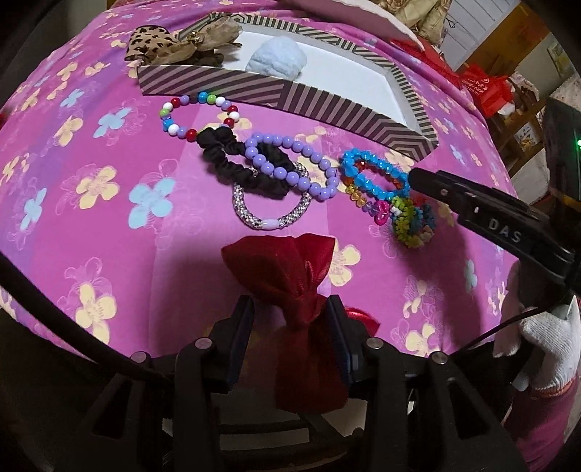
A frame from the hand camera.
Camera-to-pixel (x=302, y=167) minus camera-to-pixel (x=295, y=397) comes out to 2.5 inches.
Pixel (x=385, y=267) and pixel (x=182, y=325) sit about 6.0 inches from each other.
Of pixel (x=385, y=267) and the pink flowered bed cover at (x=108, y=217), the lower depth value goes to the pink flowered bed cover at (x=108, y=217).
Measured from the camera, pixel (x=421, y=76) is 16.7 inches away.
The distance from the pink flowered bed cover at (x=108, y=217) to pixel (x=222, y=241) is 3.5 inches.
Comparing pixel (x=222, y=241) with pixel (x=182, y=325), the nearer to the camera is pixel (x=182, y=325).
